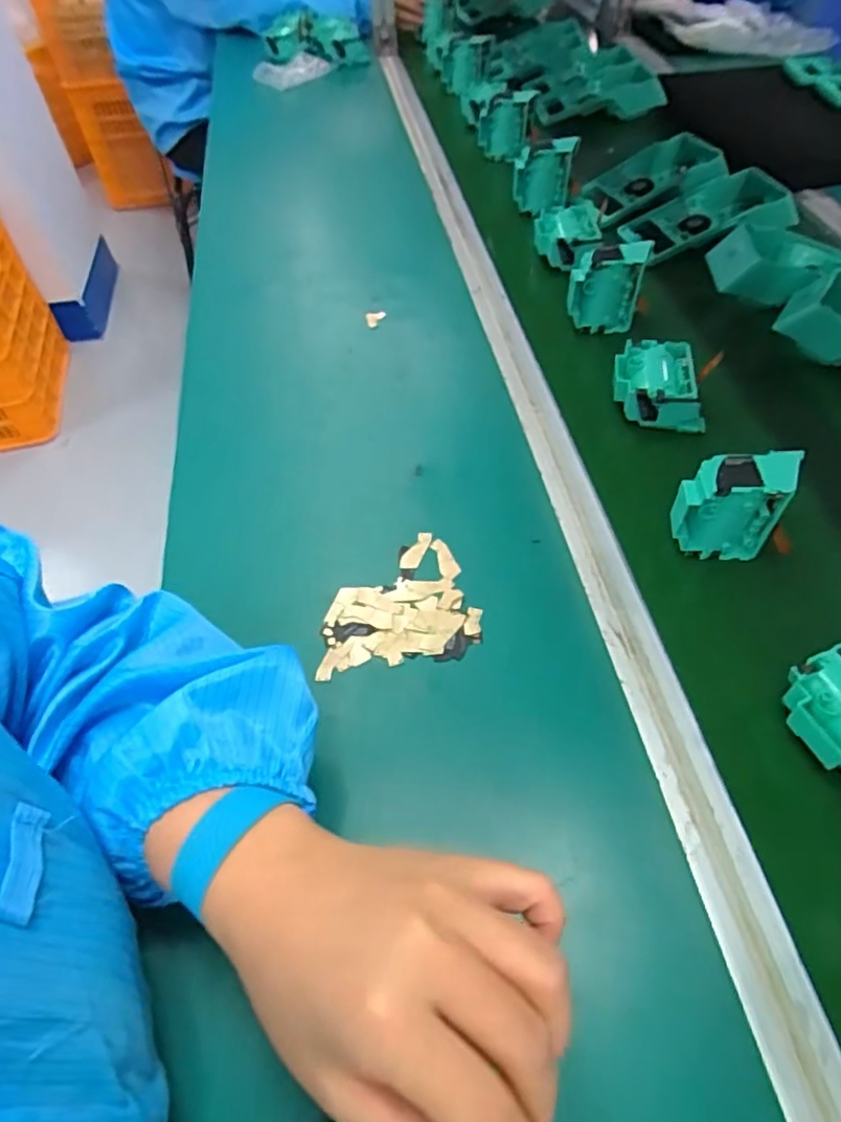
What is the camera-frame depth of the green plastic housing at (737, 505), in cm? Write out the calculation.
Edges: (672, 505), (788, 505)
True size parallel to the image plane: about 8.2 cm
Apparent size = 788 - 672 = 116 px
Focal length: about 650 px
Distance from the camera = focal length * true size / apparent size = 650 * 8.2 / 116 = 45.9 cm
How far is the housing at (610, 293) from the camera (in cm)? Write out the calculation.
Edges: (608, 242), (608, 334)
True size parallel to the image plane: about 9.1 cm
Apparent size = 334 - 242 = 92 px
Distance from the camera = focal length * true size / apparent size = 650 * 9.1 / 92 = 64.3 cm
